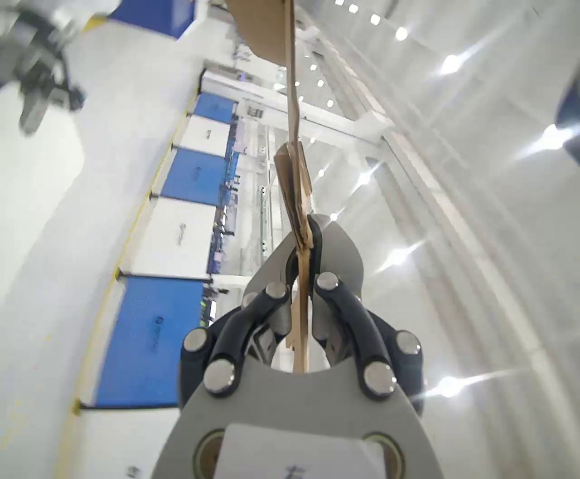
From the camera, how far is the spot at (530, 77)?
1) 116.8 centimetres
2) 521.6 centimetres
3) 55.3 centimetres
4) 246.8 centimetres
4) 246.8 centimetres
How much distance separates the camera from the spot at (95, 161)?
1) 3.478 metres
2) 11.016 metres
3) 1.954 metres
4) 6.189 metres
3) 1.954 metres
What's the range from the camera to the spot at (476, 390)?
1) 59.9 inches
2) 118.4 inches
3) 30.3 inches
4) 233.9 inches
2) 118.4 inches
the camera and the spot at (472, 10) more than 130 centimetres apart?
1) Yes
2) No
1) Yes
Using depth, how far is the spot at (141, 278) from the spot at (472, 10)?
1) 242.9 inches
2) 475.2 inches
1) 242.9 inches
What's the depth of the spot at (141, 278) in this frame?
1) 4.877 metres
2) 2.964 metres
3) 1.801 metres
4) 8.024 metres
2) 2.964 metres
